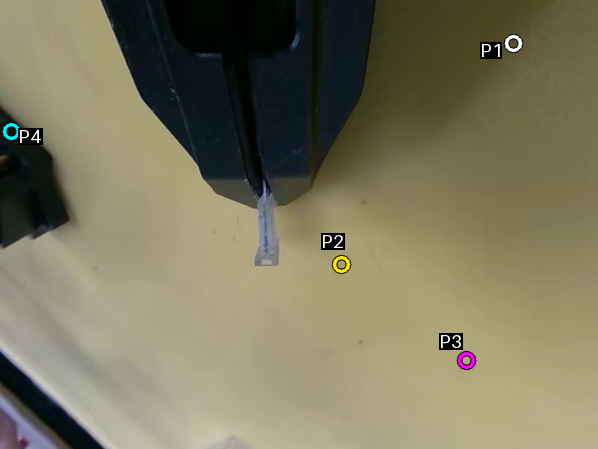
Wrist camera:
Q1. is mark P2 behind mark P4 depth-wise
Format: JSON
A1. {"answer": false}

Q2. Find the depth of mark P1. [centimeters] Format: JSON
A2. {"answer_cm": 7}

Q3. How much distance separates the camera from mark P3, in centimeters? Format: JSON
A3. {"answer_cm": 12}

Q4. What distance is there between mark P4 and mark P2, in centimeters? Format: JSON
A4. {"answer_cm": 13}

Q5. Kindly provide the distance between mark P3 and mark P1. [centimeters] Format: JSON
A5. {"answer_cm": 8}

